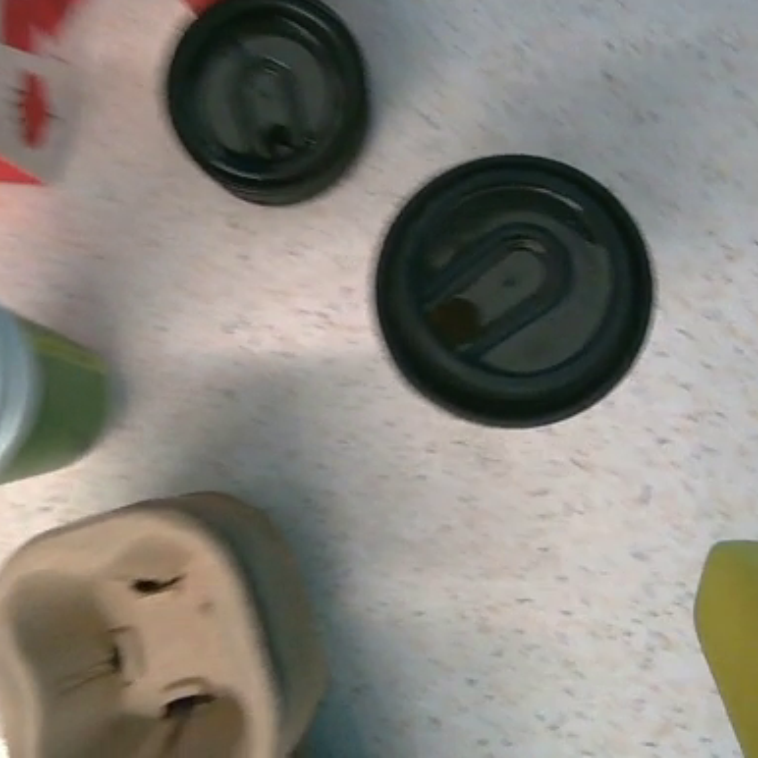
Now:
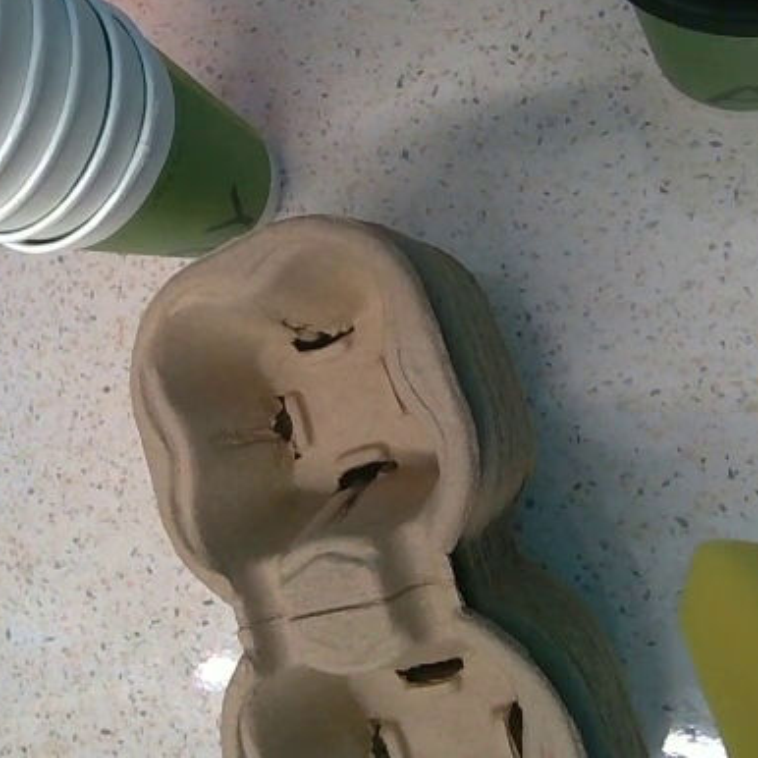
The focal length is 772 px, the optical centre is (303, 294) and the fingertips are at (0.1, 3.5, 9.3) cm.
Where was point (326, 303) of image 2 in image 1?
[160, 562]
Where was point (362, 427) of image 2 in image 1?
[185, 662]
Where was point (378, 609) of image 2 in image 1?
out of view
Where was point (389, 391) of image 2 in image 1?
[211, 633]
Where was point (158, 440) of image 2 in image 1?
[8, 689]
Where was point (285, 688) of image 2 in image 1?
out of view
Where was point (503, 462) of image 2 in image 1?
[300, 701]
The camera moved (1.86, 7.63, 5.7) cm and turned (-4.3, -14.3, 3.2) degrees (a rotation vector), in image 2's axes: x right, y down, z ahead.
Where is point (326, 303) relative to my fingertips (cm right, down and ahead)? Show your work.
Match in image 1: (160, 562)
Lens distortion: small
Without the rotation = (160, 562) rotated by (4.3, 14.3, -3.2) degrees = (368, 498)
Shift in y = 498 - 303 = 195 px
Pixels from centre = 498 - 294 = 204 px
Depth = (focal length * move down - pixels from centre * move ahead) / shift = (772 * 7.63 - 204 * 5.7) / 195 = (5890.36 - 1162.8) / 195 = 4727.56 / 195 = 24.2 cm
Right of the camera = (x - centre x) * depth / focal length = (326 - 303) * 24.2 / 772 = 0.7 cm
Down from the camera = (y - centre y) * depth / focal length = (303 - 294) * 24.2 / 772 = 0.3 cm
From the fingertips = (right, down, depth) - fingertips = (0.7, 0.3, 24.2) - (0.1, 3.5, 9.3) = (0.6, -3.2, 14.9) cm
Between the fingers? no
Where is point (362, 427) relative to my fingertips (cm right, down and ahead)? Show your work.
Match in image 1: (185, 662)
Lens distortion: small
Without the rotation = (185, 662) rotated by (4.3, 14.3, -3.2) degrees = (398, 592)
Shift in y = 592 - 427 = 165 px
Pixels from centre = 592 - 294 = 298 px
Depth = (focal length * move down - pixels from centre * move ahead) / shift = (772 * 7.63 - 298 * 5.7) / 165 = (5890.36 - 1698.6) / 165 = 4191.76 / 165 = 25.4 cm
Right of the camera = (x - centre x) * depth / focal length = (362 - 303) * 25.4 / 772 = 1.9 cm
Down from the camera = (y - centre y) * depth / focal length = (427 - 294) * 25.4 / 772 = 4.4 cm
From the fingertips = (right, down, depth) - fingertips = (1.9, 4.4, 25.4) - (0.1, 3.5, 9.3) = (1.8, 0.9, 16.1) cm
Between the fingers? no
